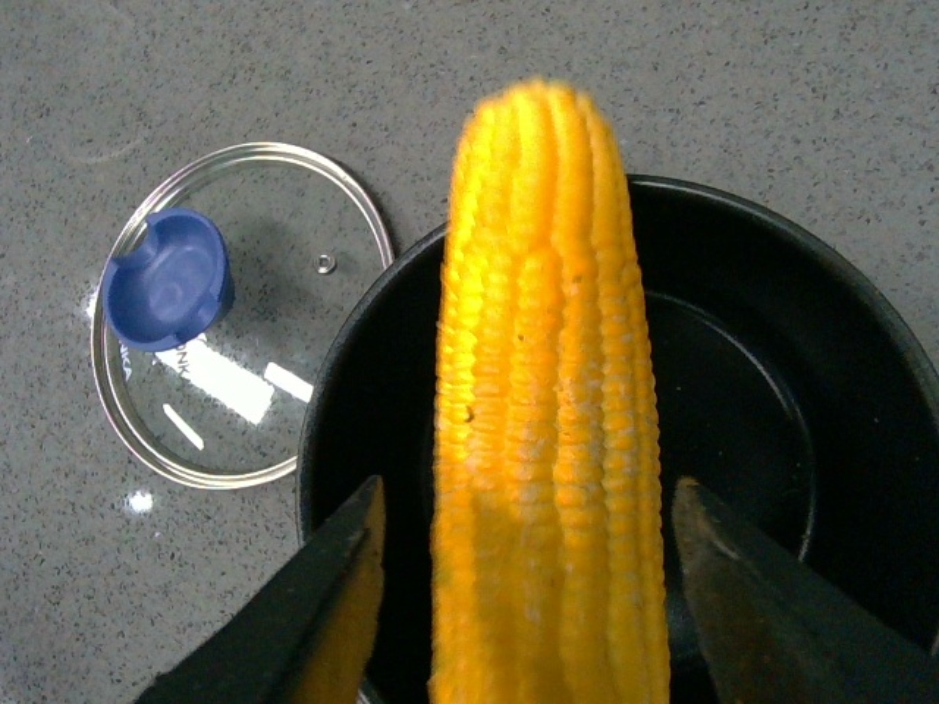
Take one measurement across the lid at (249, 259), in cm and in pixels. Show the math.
Actual span ~ 16.9 cm
Edges: (152, 467), (302, 148)
Apparent span = sqrt((302 - 152)**2 + (467 - 148)**2) = 353 px
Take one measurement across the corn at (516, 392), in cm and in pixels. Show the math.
Actual span ~ 4.6 cm
Edges: (437, 392), (653, 392)
Apparent span = 653 - 437 = 216 px
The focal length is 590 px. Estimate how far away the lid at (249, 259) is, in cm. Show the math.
Distance from the camera = focal length * actual span / apparent span = 590 * 16.9 / 353 = 28.2 cm
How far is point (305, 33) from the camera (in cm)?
30.3
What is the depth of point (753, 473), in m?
0.206
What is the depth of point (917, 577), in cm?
14.6
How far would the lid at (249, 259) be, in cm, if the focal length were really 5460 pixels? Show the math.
Distance from the camera = focal length * actual span / apparent span = 5460 * 16.9 / 353 = 261.4 cm
